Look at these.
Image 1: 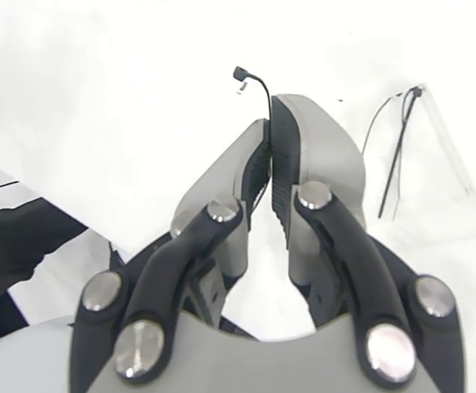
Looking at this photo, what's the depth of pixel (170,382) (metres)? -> Depth: 0.065 m.
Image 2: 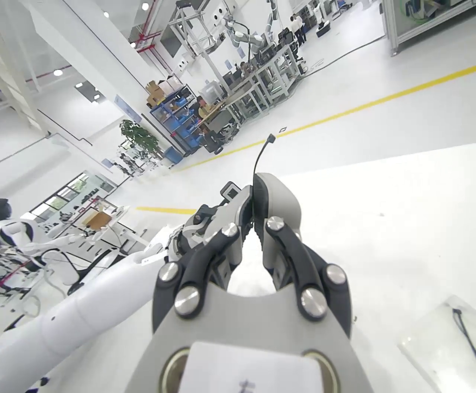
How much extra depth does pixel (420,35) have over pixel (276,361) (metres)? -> 2.115 m farther.
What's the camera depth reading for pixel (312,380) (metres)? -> About 0.043 m from the camera.
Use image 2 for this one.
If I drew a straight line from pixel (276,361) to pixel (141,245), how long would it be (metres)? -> Best guess: 3.264 m.
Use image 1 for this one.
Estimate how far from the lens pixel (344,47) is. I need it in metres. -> Approximately 0.204 m.
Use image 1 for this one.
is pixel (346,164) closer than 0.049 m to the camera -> no
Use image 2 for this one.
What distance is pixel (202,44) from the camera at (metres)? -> I'd estimate 3.904 m.
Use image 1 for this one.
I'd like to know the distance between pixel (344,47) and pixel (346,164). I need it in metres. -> Close to 0.147 m.
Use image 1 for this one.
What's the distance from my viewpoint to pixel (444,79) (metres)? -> Roughly 0.186 m from the viewpoint.
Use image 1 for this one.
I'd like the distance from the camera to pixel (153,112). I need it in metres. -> Looks like 0.291 m.
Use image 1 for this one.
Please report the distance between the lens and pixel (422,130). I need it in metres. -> 0.204 m.
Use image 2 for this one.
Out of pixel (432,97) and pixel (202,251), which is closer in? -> The closer one is pixel (202,251).
